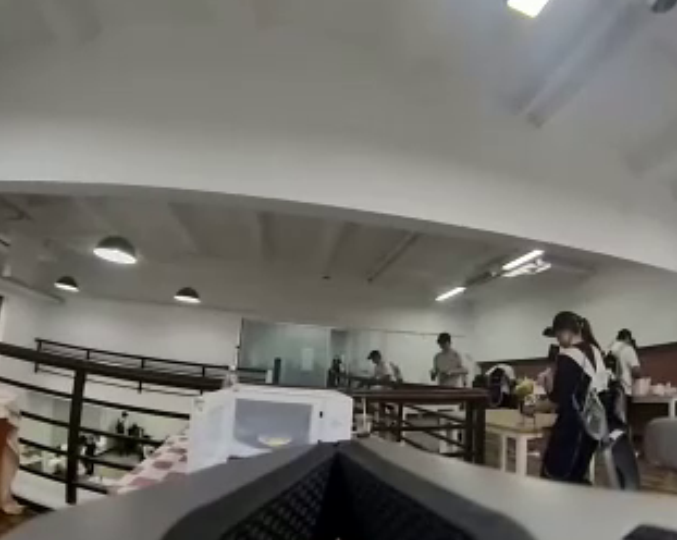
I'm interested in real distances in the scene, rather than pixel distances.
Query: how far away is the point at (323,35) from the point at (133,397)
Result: 496 cm
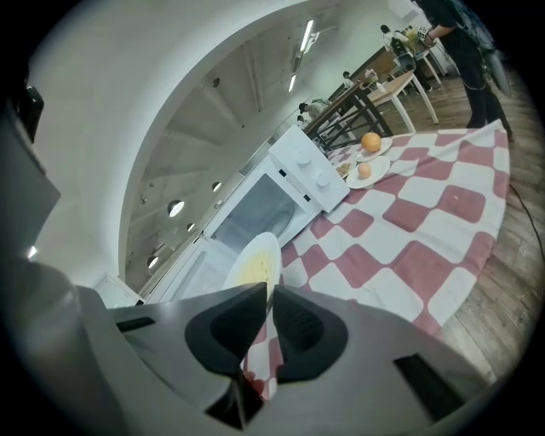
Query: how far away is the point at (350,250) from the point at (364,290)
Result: 9 cm
